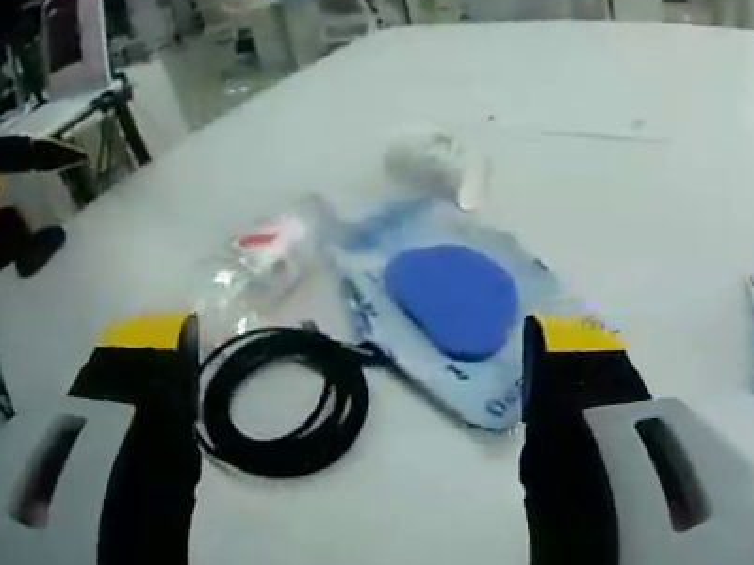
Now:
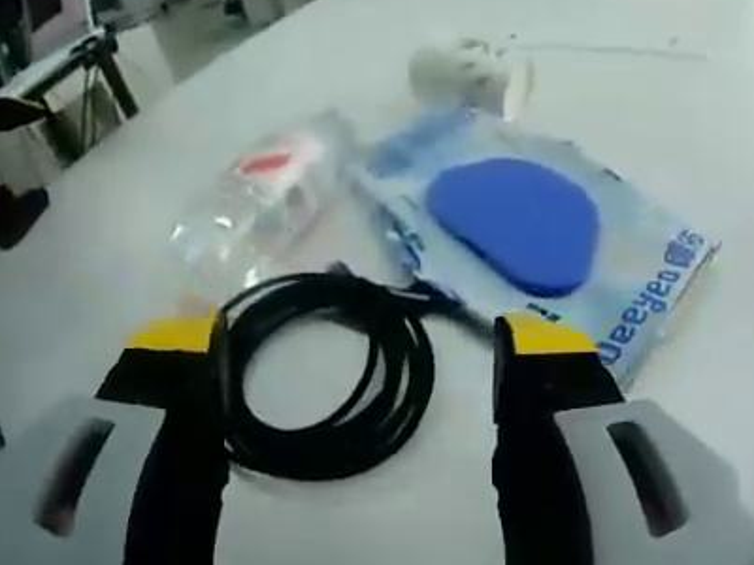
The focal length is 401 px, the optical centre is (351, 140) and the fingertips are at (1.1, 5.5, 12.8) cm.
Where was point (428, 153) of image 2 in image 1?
[393, 235]
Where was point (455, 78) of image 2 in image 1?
[420, 169]
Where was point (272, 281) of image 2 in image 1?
[256, 331]
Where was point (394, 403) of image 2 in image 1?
[338, 425]
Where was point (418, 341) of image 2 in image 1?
[361, 384]
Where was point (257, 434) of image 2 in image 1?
[236, 441]
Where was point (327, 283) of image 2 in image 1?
[298, 336]
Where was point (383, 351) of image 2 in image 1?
[335, 388]
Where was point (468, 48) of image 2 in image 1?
[435, 142]
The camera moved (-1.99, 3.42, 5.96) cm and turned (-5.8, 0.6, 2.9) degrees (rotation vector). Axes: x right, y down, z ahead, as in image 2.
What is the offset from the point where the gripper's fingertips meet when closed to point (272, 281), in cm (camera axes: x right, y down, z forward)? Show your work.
Same point in image 1: (256, 331)
Lens distortion: too large to triangulate
Depth by eye: about 19.9 cm
Right of the camera: about -4.1 cm
Down from the camera: about 7.4 cm
From the fingertips = (right, down, depth) - fingertips = (-4.1, 7.4, 19.9) - (1.1, 5.5, 12.8) = (-5.2, 1.9, 7.1) cm
Between the fingers? no
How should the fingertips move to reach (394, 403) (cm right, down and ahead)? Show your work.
Same point in image 1: (338, 425)
Lens distortion: too large to triangulate
Depth by eye: about 13.6 cm
Right of the camera: about 1.8 cm
Down from the camera: about 10.7 cm
From the fingertips = (right, down, depth) - fingertips = (1.8, 10.7, 13.6) - (1.1, 5.5, 12.8) = (0.7, 5.2, 0.8) cm
Between the fingers? no
